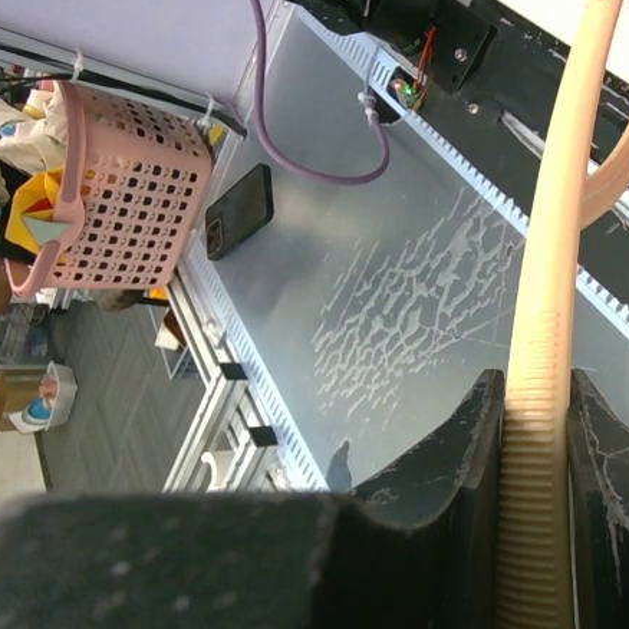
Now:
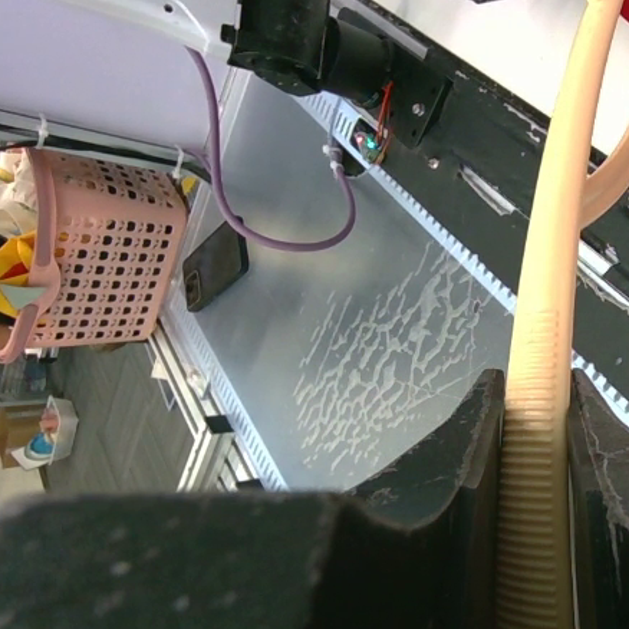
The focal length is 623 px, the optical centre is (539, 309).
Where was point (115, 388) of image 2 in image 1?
[116, 357]
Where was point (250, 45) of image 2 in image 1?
out of view
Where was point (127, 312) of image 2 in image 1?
[146, 258]
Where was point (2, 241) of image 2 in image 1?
[27, 177]
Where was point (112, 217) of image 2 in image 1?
[139, 159]
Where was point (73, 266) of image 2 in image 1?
[98, 206]
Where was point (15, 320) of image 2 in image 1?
[35, 257]
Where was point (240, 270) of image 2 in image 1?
[265, 217]
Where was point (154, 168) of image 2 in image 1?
[183, 115]
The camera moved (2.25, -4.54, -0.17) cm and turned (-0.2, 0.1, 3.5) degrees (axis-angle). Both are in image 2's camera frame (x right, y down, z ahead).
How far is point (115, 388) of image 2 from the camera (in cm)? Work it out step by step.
Match in image 1: (116, 357)
Lens distortion: small
Without the rotation = (116, 357) rotated by (0.2, -0.1, -3.5) degrees = (118, 381)
Parallax in y = 381 − 388 = -7 px, too small to triangulate
Estimated depth ≈ 335.1 cm
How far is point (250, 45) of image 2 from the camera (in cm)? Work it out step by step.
Match in image 1: out of view, so can't triangulate
Estimated depth ≈ 46.5 cm
